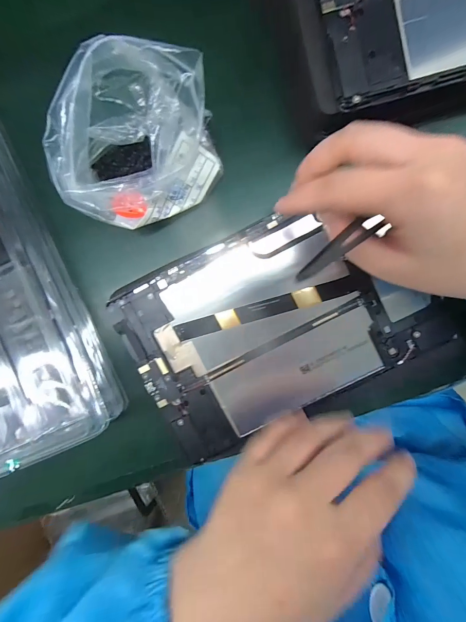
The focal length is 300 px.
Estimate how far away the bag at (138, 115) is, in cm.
21.5
